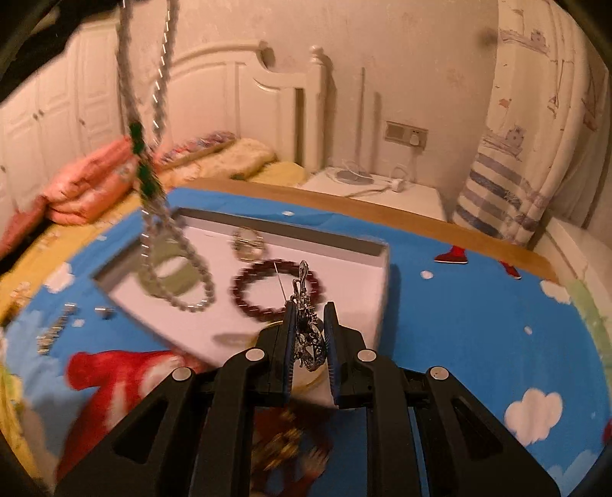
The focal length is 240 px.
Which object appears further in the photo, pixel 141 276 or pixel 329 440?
pixel 141 276

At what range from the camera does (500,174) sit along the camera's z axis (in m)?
0.473

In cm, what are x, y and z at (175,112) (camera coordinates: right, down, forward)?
(-83.7, -89.4, 113.0)

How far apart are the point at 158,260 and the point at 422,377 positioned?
0.286 meters

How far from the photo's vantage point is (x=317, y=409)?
130 mm

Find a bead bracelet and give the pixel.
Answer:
(245, 294)

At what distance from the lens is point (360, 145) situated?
0.919m

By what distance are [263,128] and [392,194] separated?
26.83 inches

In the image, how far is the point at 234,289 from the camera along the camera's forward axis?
212 mm

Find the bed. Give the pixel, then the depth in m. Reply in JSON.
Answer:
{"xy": [270, 172], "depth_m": 0.942}

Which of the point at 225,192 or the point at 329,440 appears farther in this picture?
the point at 225,192

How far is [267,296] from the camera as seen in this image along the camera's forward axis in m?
0.218

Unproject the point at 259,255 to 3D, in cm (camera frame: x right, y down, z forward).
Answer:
(-5.4, 0.3, 26.3)

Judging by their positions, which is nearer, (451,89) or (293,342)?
(293,342)

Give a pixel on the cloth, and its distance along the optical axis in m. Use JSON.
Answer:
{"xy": [478, 325], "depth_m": 0.183}

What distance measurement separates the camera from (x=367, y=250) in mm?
246

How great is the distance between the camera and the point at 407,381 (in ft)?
0.211

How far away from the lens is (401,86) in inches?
27.99

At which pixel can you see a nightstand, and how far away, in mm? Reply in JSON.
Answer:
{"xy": [421, 199], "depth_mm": 779}

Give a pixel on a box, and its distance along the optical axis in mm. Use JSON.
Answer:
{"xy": [377, 268], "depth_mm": 248}

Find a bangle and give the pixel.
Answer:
(172, 281)

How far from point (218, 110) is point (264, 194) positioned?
98.5 centimetres

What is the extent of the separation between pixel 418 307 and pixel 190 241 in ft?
0.932
